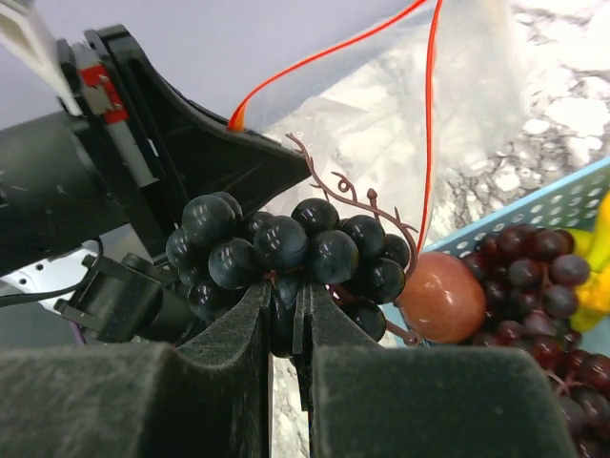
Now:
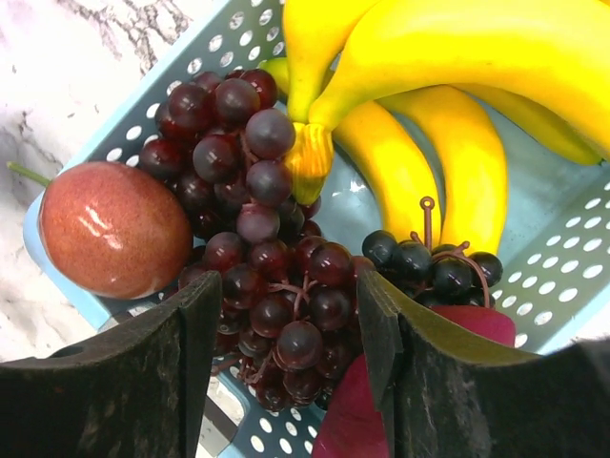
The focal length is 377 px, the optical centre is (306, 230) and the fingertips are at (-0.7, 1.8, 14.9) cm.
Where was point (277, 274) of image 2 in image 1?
[550, 362]
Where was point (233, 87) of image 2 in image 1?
[551, 235]
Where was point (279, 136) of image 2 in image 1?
[579, 273]
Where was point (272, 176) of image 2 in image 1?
[565, 297]
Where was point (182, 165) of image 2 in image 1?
[487, 274]
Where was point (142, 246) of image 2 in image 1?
[463, 306]
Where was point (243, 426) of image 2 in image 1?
out of view
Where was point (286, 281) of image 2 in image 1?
[553, 371]
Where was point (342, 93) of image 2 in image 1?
out of view
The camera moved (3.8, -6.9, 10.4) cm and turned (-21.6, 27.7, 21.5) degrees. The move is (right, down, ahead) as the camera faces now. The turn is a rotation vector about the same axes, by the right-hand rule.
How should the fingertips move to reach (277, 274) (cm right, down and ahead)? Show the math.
Same point in image 1: (550, 362)
Lens distortion: small
With the camera's turn undone = (550, 362) rotated by (21.6, -27.7, -21.5) degrees = (340, 157)
Parallax in y = 157 − 274 = -117 px
Pixels from centre = 157 − 230 = -73 px
Depth = (focal length × move down − pixels from centre × move ahead) ÷ parallax = (377 × (-6.9) − (-73) × 10.4) ÷ (-117) = (-2601.3 − (-759.2)) ÷ (-117) = -1842.1 ÷ (-117) = 15.7 cm
Right of the camera = (x − centre x) × depth ÷ focal length = (277 − 306) × 15.7 ÷ 377 = -1.2 cm
Down from the camera = (y − centre y) × depth ÷ focal length = (274 − 230) × 15.7 ÷ 377 = 1.8 cm
From the fingertips = (right, down, depth) − fingertips = (-1.2, 1.8, 15.7) − (-0.7, 1.8, 14.9) = (-0.5, 0.0, 0.8) cm
Would the fingertips close on that exact spot? maybe
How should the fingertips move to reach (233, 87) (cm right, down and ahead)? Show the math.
Same point in image 1: (551, 235)
Lens distortion: small
With the camera's turn undone = (551, 235) rotated by (21.6, -27.7, -21.5) degrees = (315, 44)
Parallax in x = 315 − 233 = 82 px
Pixels from centre = 315 − 306 = 9 px
Depth = (focal length × move right − pixels from centre × move ahead) ÷ parallax = (377 × 3.8 − 9 × 10.4) ÷ 82 = (1432.6 − 93.6) ÷ 82 = 1339 ÷ 82 = 16.3 cm
Right of the camera = (x − centre x) × depth ÷ focal length = (233 − 306) × 16.3 ÷ 377 = -3.2 cm
Down from the camera = (y − centre y) × depth ÷ focal length = (87 − 230) × 16.3 ÷ 377 = -6.2 cm
From the fingertips = (right, down, depth) − fingertips = (-3.2, -6.2, 16.3) − (-0.7, 1.8, 14.9) = (-2.5, -8.0, 1.4) cm
Would the fingertips close on that exact spot? no
